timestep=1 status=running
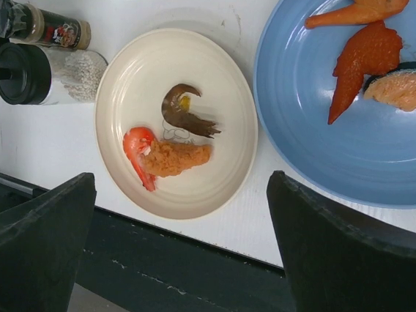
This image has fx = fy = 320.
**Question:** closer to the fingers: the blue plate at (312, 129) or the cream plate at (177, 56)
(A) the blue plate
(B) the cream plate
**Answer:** (A)

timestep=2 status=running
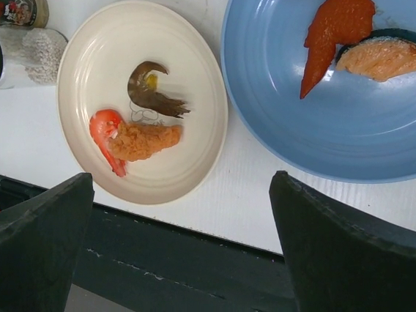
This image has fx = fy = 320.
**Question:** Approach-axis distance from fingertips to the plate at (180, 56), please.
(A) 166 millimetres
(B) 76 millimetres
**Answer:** (A)

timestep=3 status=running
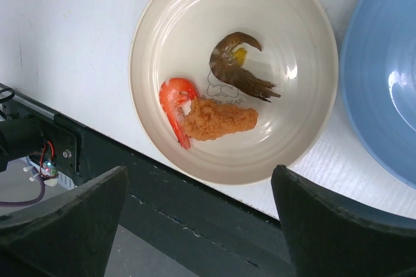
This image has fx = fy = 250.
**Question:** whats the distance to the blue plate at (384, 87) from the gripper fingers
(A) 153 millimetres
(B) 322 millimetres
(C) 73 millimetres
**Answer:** (A)

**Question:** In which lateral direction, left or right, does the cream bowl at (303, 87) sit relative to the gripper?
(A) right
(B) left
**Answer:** (A)

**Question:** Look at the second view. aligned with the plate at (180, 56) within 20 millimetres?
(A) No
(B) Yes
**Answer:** (A)

